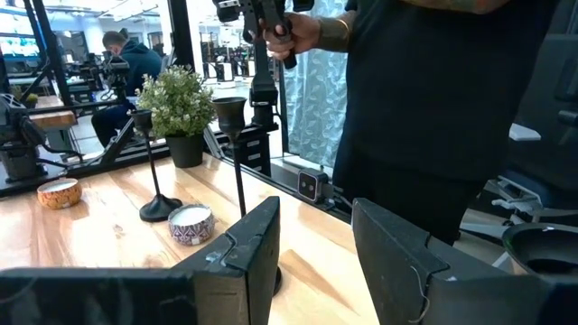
Laterally, the black candle stick holder at [155, 211] lies away from the gripper tips by 23.4 cm left.
Measured along the approach axis, the fingertips are short of the black candle stick holder at [155, 211] by 32.7 cm.
